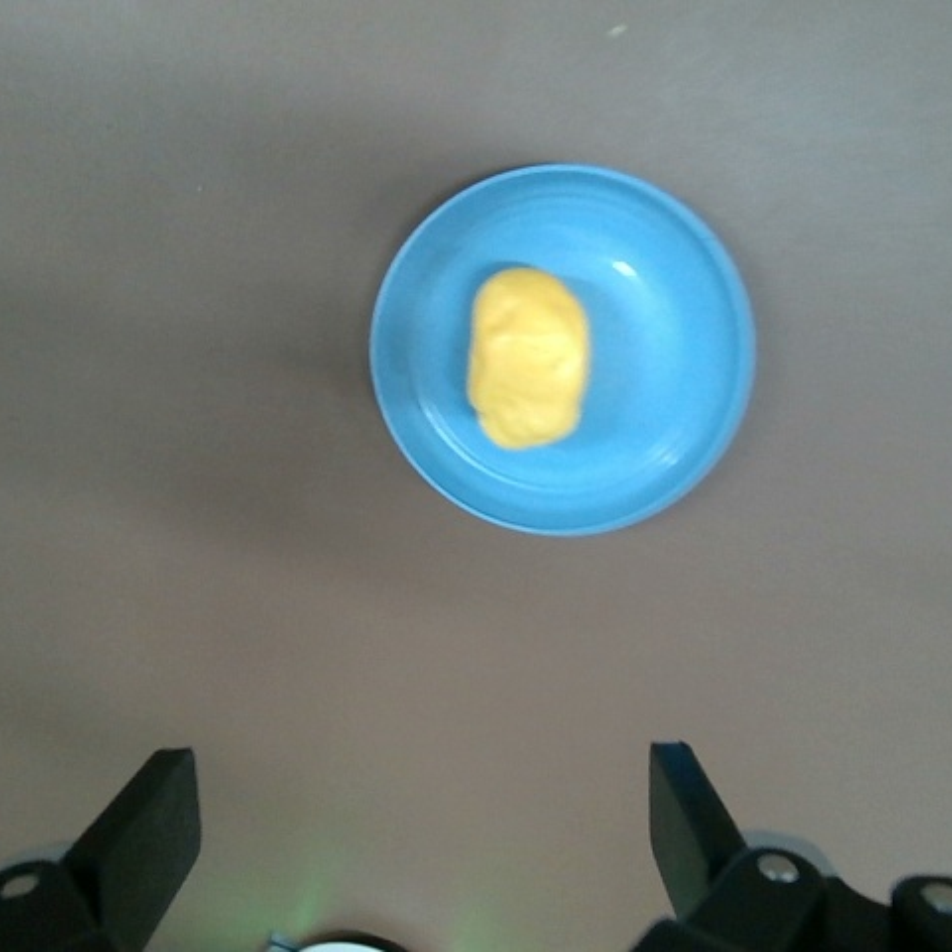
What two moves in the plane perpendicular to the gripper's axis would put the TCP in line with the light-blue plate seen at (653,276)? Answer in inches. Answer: You'd move 4.1 inches right and 5.3 inches up.
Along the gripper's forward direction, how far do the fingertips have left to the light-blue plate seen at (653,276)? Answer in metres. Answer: Around 0.238 metres forward.
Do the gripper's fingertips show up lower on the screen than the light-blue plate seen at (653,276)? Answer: Yes.
